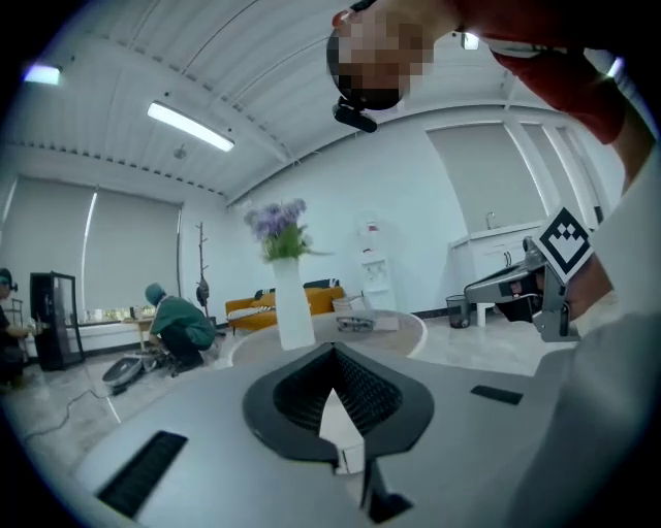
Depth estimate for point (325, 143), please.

204.1 cm

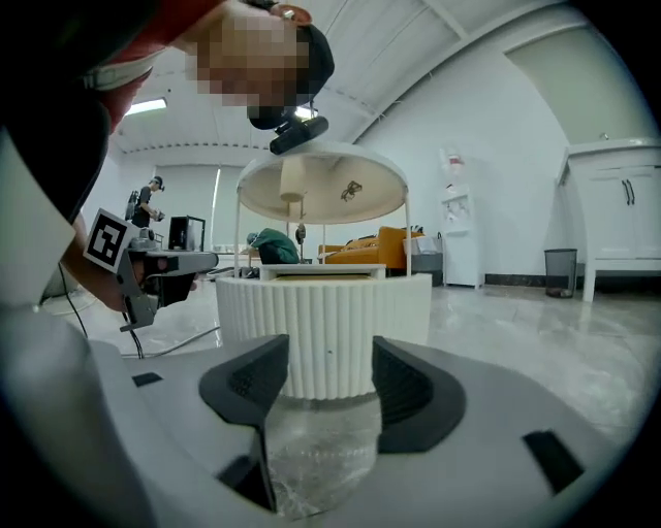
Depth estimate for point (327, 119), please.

237.8 cm

